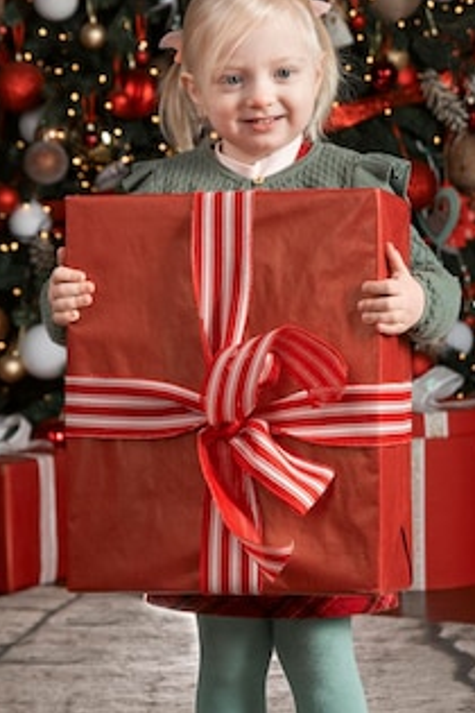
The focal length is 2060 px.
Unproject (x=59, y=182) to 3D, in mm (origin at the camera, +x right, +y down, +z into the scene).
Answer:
(-411, -403, 4756)

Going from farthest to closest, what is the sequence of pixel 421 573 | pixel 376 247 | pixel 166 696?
pixel 421 573 → pixel 166 696 → pixel 376 247

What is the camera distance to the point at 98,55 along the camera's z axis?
15.6 ft

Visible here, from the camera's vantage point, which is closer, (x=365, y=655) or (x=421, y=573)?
(x=365, y=655)

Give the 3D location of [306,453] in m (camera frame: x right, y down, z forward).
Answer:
(0.08, 0.11, 2.26)

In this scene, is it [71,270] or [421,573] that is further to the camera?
[421,573]

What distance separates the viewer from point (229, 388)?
2.26 metres

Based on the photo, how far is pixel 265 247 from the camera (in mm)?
2247

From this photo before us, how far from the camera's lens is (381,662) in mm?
3634

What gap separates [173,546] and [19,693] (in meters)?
1.25

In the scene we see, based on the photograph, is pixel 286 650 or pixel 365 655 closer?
pixel 286 650

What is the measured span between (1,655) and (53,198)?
138 cm

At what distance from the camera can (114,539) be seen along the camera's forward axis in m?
2.31

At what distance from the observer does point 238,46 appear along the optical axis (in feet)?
7.71

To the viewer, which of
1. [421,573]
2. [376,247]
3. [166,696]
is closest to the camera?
[376,247]

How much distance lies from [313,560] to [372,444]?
14 cm

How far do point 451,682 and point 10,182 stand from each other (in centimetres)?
192

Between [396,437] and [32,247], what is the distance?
99.9 inches

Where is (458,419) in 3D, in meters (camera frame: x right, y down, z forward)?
(0.47, 0.13, 4.35)

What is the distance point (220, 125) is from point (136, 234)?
19cm

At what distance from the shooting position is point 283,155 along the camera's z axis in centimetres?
244

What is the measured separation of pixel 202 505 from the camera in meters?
2.28

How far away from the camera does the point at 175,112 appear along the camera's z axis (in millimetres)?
2517
